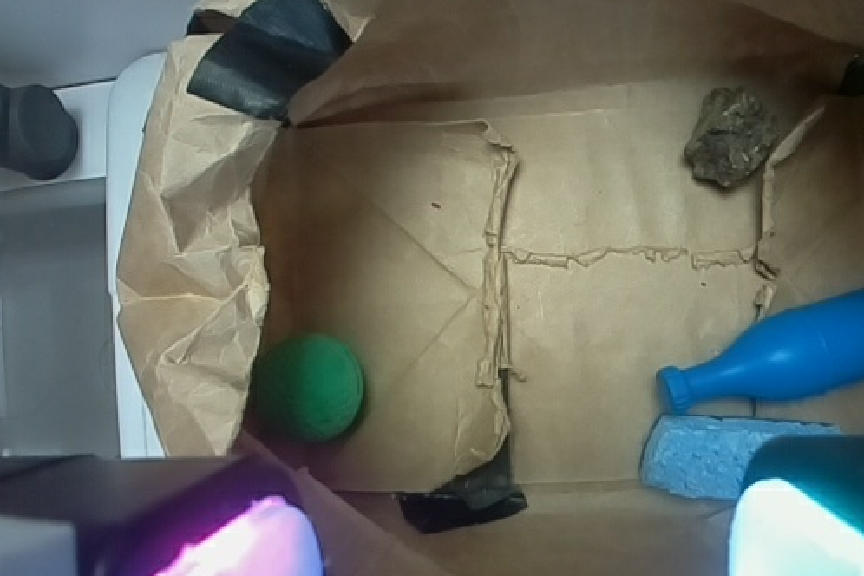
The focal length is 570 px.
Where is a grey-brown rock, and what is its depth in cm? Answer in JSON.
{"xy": [734, 134], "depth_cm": 21.3}
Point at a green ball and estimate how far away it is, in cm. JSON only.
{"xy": [311, 386], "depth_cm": 20.1}
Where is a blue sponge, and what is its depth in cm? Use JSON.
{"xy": [717, 451], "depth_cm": 20.5}
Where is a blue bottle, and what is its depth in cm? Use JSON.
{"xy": [812, 344], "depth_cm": 20.1}
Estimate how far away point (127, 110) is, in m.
0.246
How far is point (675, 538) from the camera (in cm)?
21.6
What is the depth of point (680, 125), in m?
0.237
